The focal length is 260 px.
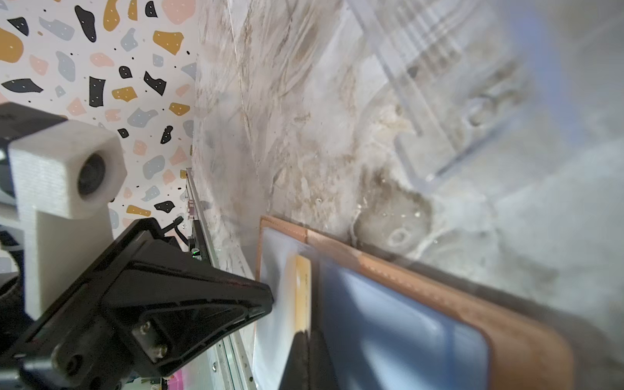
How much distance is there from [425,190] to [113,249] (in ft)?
0.576

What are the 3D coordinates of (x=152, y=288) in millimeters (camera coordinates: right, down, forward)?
(-83, 45, 133)

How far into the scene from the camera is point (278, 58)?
17.0cm

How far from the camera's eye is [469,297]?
0.067 m

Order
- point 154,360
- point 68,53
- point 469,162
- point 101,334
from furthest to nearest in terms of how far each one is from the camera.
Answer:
point 68,53 → point 154,360 → point 101,334 → point 469,162

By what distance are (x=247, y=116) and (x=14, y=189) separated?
154mm

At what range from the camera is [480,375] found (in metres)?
0.062

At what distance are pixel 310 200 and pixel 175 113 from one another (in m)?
0.561

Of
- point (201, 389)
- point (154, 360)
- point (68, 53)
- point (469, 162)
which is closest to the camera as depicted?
point (469, 162)

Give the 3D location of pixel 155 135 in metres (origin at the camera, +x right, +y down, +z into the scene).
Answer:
(-0.349, -0.124, 0.575)

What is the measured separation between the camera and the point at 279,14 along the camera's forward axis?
0.169 meters

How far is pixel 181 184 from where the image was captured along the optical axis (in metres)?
0.639

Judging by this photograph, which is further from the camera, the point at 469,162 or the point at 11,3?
the point at 11,3

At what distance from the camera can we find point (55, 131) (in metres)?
0.102

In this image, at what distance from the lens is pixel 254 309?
148mm

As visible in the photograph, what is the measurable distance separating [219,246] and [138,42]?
440 millimetres

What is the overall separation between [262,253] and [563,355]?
15.6 cm

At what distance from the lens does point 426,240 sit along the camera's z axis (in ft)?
0.257

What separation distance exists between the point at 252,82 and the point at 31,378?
203 mm

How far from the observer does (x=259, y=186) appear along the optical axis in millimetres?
200

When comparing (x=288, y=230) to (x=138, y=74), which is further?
(x=138, y=74)

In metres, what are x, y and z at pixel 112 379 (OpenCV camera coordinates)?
(-0.105, 0.091, 0.133)

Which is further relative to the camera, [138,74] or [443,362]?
[138,74]
